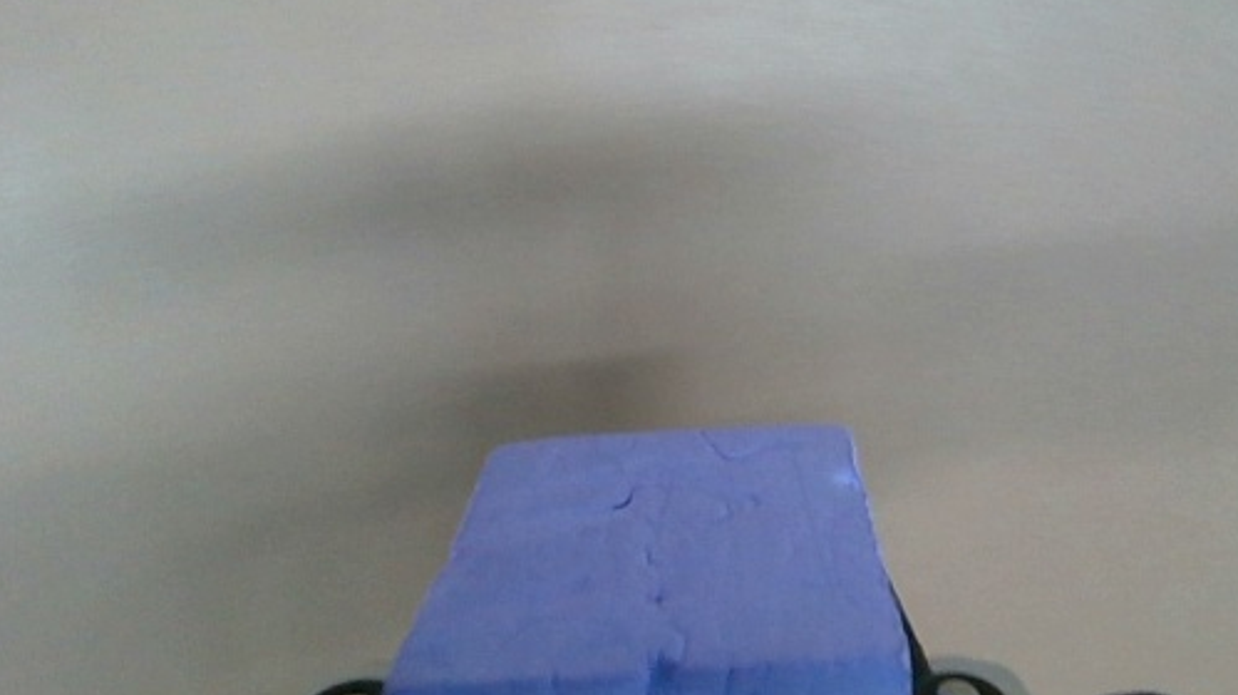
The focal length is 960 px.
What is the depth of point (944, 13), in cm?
25.9
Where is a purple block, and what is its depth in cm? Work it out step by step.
Location: (653, 646)
Opposite edges: (413, 631), (901, 631)
Apparent size = 901 - 413 = 488 px
Physical size ≈ 5.7 cm
Distance = focal length × physical size / apparent size = 960 × 5.7 / 488 = 11.2 cm
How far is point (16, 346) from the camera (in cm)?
26.4
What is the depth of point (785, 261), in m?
0.269
